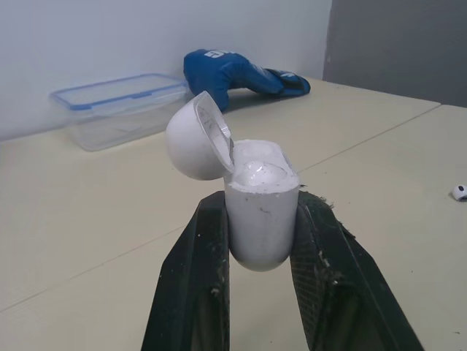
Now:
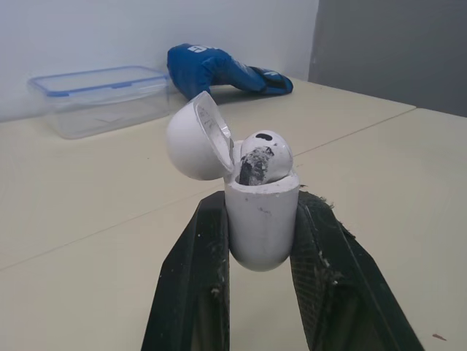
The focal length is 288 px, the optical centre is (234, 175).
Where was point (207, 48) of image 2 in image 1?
[224, 53]
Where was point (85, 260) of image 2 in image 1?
[120, 279]
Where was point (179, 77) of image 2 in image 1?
[196, 83]
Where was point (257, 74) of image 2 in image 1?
[274, 76]
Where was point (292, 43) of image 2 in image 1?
[306, 43]
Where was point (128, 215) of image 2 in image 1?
[157, 230]
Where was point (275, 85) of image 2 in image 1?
[292, 87]
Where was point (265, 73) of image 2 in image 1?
[282, 75]
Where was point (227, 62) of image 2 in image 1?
[245, 66]
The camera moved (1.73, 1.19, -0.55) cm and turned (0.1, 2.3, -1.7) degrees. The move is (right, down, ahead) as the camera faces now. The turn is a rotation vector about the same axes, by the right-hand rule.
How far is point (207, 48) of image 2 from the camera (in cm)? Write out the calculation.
Same point in image 1: (224, 53)
Lens distortion: small
Without the rotation = (224, 53) rotated by (-0.1, -2.3, 1.7) degrees = (216, 53)
Shift in x = 216 - 207 = 9 px, too small to triangulate
Depth by eye ≈ 53.6 cm
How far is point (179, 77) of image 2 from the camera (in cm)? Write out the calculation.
Same point in image 1: (196, 83)
Lens distortion: small
Without the rotation = (196, 83) rotated by (-0.1, -2.3, 1.7) degrees = (187, 82)
Shift in x = 187 - 179 = 8 px, too small to triangulate
Depth by eye ≈ 56.9 cm
